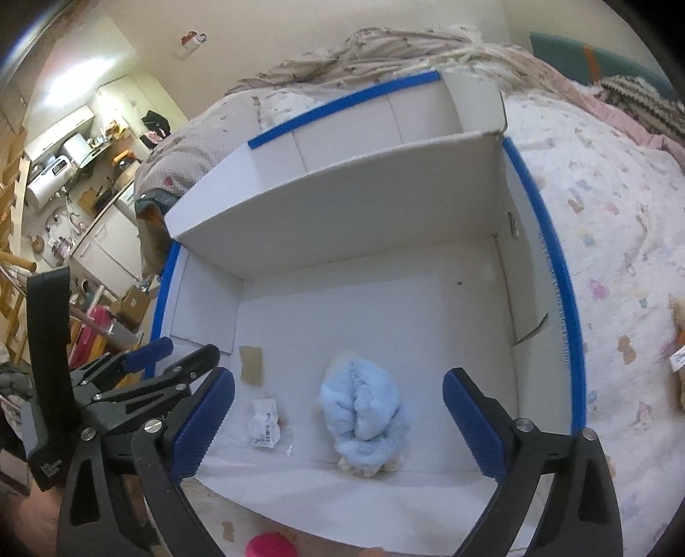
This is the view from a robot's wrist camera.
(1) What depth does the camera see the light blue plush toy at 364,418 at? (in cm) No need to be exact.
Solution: Close to 17 cm.
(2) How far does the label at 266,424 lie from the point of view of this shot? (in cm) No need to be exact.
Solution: Close to 25 cm.
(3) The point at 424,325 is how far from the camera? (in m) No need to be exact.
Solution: Approximately 0.23 m.
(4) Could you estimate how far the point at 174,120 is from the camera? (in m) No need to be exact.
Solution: Estimated at 2.33 m.
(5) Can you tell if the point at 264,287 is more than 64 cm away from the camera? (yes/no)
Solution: no
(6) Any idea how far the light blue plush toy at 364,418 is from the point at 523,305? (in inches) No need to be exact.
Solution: Roughly 6 in in a straight line.
